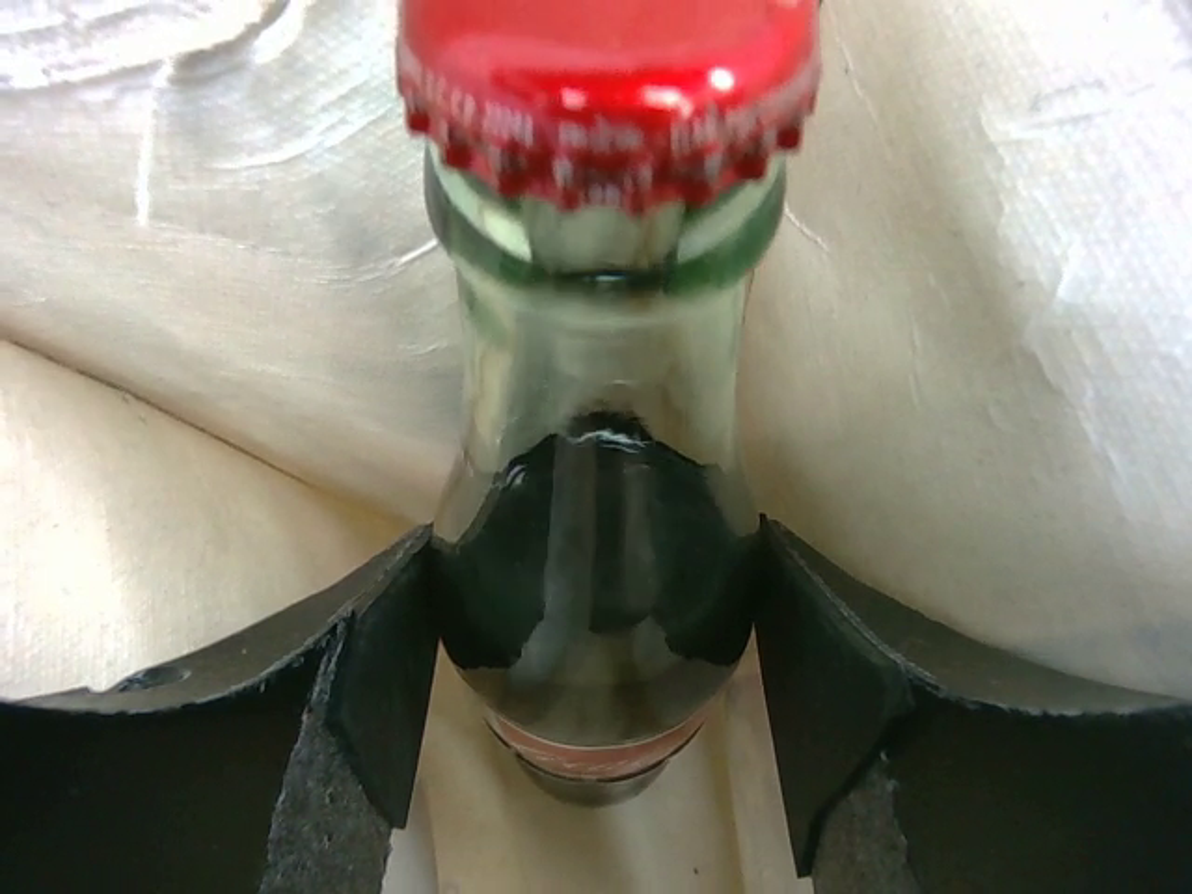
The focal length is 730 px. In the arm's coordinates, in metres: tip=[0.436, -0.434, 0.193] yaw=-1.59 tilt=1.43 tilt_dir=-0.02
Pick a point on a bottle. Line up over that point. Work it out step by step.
Bottle: at (606, 168)
Going straight down, the gripper lands at: (598, 541)
Error right in the picture ≈ 0.004 m
Error up in the picture ≈ -0.003 m
Picture right, in the arm's axes = (cos(yaw), sin(yaw)) = (cos(-1.59), sin(-1.59)) = (-0.019, -1.000)
Picture up, in the arm's axes = (-sin(yaw), cos(yaw)) = (1.000, -0.019)
Move = error right × picture right + error up × picture up = 0.004 × (-0.019, -1.000) + (-0.003) × (1.000, -0.019) = (-0.003, -0.004) m
New position = tip + move = (0.436, -0.434) + (-0.003, -0.004) = (0.433, -0.438) m
Length of the move = √((-0.003)² + (-0.004)²) = 0.005 m
Lined up to begin with (within 0.02 m)? 0.005 < 0.02, so yes
